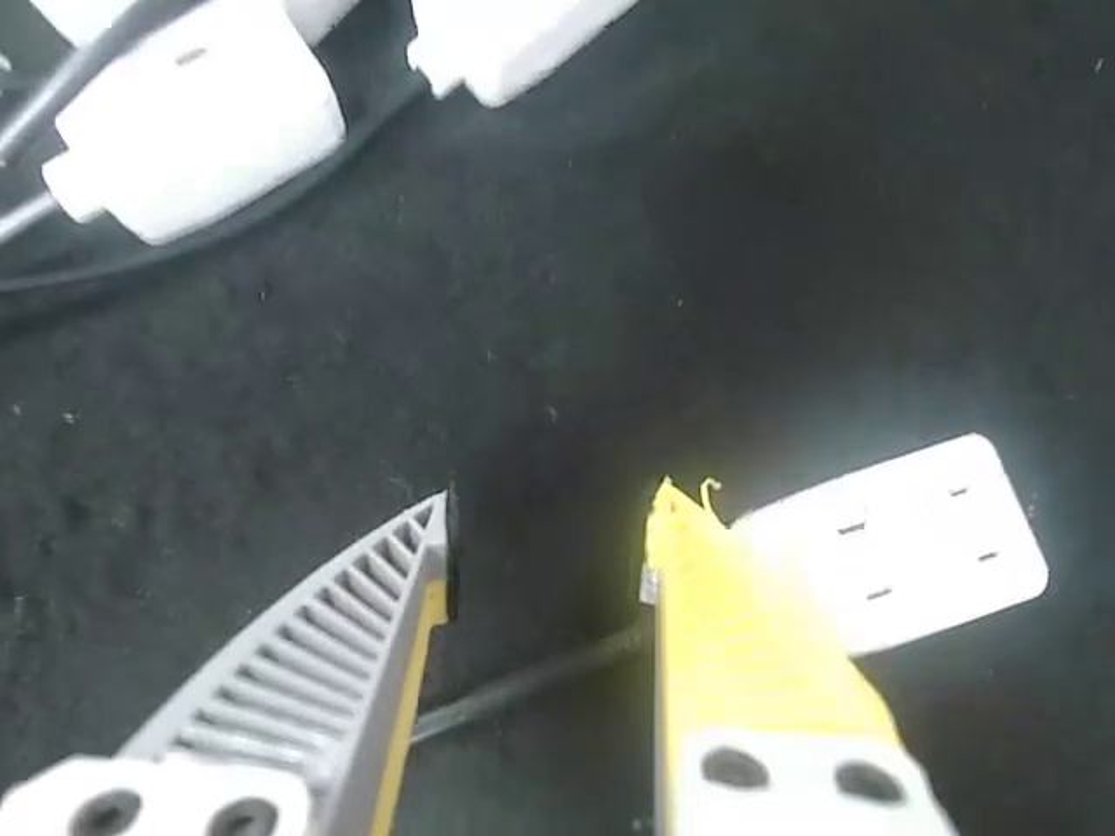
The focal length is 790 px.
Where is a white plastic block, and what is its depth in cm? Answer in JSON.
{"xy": [915, 547], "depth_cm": 15.4}
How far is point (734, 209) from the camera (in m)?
0.179
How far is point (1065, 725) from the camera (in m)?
0.152
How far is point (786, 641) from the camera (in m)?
0.092
